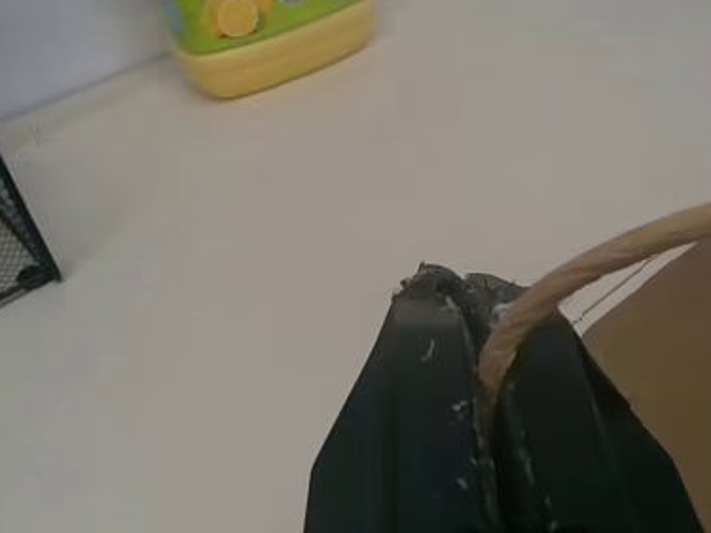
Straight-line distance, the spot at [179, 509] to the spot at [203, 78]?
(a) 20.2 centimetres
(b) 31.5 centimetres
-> b
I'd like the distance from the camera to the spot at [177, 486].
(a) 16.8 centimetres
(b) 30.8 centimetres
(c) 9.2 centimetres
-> b
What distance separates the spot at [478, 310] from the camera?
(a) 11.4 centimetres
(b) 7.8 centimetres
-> b
